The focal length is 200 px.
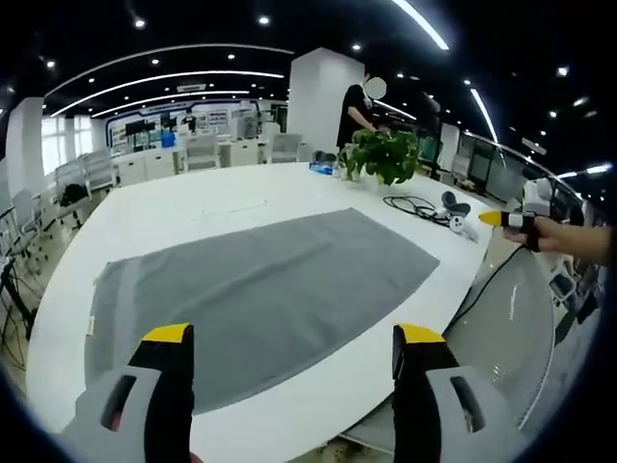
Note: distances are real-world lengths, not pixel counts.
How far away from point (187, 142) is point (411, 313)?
2.987 m

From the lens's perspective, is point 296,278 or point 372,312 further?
point 296,278

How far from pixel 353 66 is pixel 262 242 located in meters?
4.229

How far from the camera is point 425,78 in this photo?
293.8cm

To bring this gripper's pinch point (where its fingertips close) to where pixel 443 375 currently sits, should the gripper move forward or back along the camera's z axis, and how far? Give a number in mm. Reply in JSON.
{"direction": "back", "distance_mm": 72}

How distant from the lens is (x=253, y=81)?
4926mm

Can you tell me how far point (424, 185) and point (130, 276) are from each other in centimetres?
158.1

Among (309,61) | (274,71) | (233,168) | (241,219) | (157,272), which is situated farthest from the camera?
(274,71)

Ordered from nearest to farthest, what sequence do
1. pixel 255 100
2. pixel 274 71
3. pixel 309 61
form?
1. pixel 309 61
2. pixel 274 71
3. pixel 255 100

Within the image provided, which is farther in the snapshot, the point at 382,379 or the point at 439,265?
the point at 439,265

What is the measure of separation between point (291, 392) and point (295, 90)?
463.7cm

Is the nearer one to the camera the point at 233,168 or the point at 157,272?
the point at 157,272

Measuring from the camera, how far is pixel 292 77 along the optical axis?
3494 millimetres

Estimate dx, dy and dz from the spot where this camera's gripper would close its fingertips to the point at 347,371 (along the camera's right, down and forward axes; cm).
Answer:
(5.6, 11.6, 8.0)

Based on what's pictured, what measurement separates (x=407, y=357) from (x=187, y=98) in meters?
7.106

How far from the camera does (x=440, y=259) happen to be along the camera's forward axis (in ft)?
1.430

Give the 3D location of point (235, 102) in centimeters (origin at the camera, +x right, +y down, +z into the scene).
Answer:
(-212.6, -413.4, 521.4)

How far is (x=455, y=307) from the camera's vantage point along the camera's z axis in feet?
0.976

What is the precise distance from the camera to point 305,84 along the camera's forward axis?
3228mm

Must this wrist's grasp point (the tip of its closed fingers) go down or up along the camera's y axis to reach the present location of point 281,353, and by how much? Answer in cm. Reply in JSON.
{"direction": "down", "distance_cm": 9.7}

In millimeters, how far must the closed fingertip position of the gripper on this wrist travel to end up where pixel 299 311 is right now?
174

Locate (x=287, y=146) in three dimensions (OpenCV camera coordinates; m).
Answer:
(-0.240, -1.351, 2.931)

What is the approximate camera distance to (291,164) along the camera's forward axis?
123.3 cm

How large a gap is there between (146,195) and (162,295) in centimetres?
63.3

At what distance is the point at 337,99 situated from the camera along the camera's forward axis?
3103 millimetres

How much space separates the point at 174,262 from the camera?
1.123 feet

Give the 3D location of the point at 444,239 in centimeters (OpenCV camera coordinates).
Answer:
(45.1, 1.7, 53.9)
